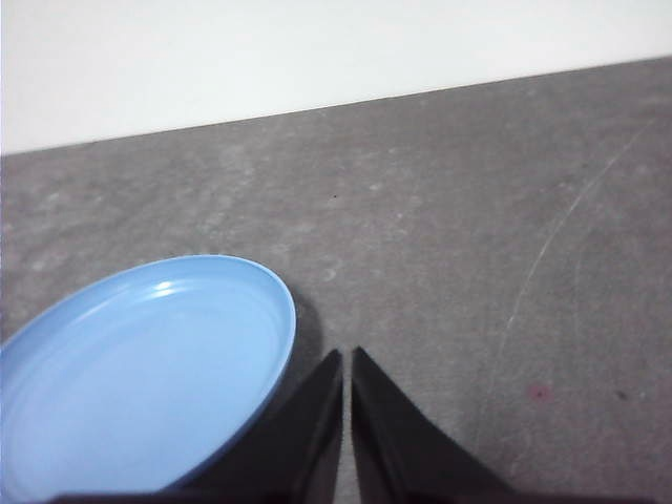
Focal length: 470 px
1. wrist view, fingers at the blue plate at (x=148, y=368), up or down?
Down.
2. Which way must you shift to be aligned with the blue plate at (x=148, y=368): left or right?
Left.
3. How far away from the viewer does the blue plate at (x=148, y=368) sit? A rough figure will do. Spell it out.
Thirty centimetres.
